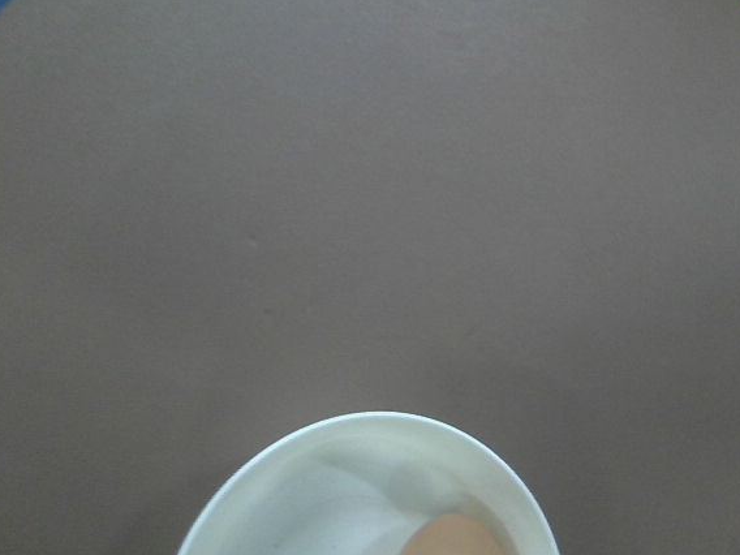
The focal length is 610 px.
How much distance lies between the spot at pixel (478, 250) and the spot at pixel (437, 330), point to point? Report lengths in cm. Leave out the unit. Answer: 3.9
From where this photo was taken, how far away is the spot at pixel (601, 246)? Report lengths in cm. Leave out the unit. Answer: 26.7
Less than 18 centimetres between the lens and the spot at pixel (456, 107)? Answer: No.
